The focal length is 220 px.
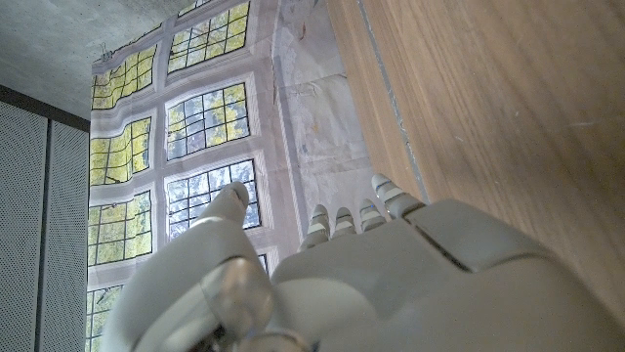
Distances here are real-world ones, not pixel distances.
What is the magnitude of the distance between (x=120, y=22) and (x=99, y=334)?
1083mm

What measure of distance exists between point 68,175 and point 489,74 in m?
1.75

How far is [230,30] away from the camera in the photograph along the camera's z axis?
0.71m

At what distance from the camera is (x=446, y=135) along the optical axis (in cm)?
19.1

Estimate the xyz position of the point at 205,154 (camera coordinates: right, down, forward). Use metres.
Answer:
(-0.291, -0.073, 0.619)

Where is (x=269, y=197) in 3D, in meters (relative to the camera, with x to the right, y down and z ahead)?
(-0.099, 0.036, 0.557)

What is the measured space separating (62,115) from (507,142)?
74.59 inches

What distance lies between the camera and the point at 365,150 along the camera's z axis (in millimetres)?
556

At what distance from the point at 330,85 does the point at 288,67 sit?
0.443 ft

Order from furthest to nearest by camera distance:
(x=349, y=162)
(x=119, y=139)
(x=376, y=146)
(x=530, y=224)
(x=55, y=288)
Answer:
(x=55, y=288) → (x=119, y=139) → (x=349, y=162) → (x=376, y=146) → (x=530, y=224)

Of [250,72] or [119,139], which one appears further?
[119,139]

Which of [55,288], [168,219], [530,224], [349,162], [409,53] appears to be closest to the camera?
[530,224]

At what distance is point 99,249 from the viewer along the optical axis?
2.123ft

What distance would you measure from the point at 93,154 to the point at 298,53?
75.4cm

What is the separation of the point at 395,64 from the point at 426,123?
8.6cm

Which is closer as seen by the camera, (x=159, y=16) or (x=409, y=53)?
(x=409, y=53)

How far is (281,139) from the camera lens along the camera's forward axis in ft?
1.93

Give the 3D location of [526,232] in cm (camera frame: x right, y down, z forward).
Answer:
(13.3, 2.8, 13.2)

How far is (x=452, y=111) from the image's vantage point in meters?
0.17

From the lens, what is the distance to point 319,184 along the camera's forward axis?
55.0 centimetres

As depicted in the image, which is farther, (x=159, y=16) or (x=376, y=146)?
(x=159, y=16)

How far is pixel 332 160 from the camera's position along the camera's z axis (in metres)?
0.56

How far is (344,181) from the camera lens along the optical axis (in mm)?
545
